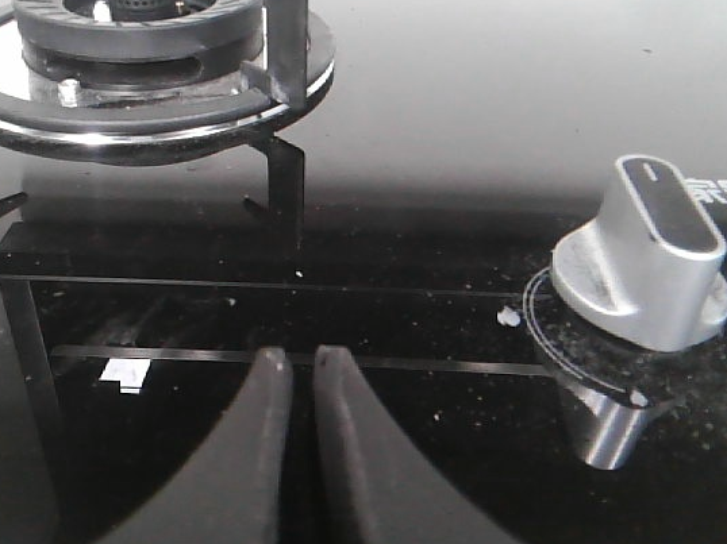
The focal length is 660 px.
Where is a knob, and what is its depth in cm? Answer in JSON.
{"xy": [650, 262], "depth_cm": 15.5}
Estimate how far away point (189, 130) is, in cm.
26.4
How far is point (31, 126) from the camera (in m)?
0.26
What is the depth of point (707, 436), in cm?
15.4
